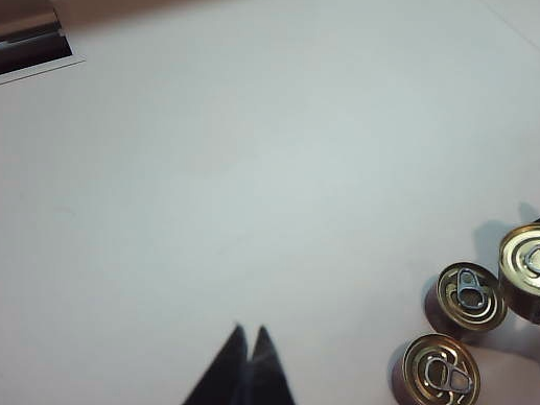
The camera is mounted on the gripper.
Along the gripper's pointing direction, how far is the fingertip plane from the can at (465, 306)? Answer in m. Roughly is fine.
Approx. 0.19 m
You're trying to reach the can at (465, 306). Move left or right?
Right
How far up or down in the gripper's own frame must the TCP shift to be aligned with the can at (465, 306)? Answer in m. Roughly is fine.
Down by 0.19 m
